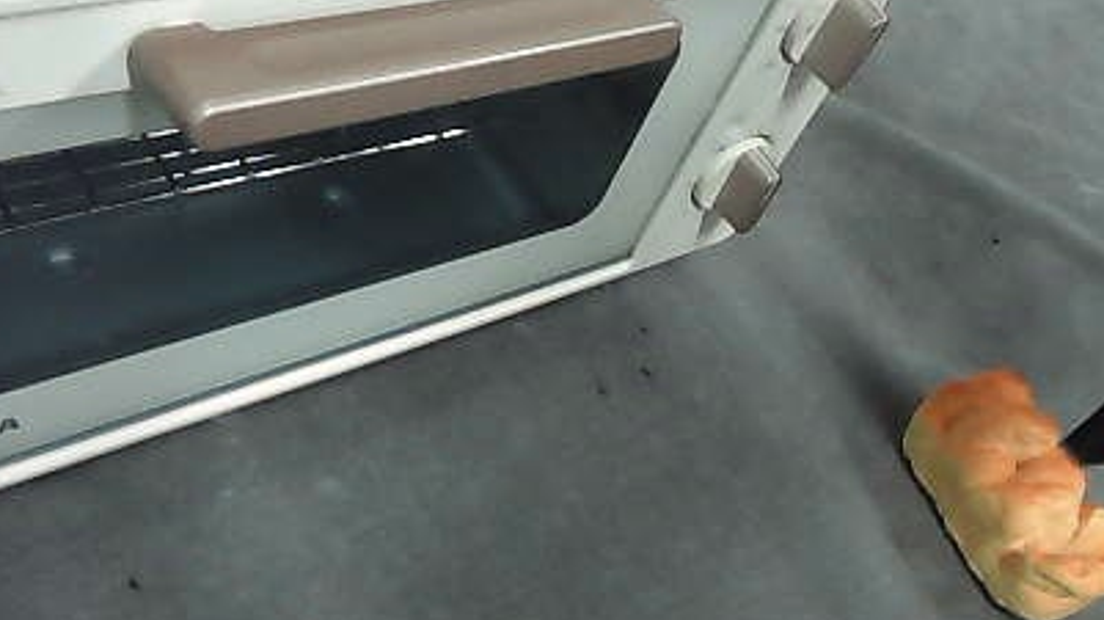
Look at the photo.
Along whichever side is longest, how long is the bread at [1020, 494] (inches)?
Roughly 4.2in at its longest.
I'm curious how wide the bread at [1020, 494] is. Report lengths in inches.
Maybe 2.3in.
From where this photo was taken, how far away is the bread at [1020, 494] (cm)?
It's 48.9cm away.
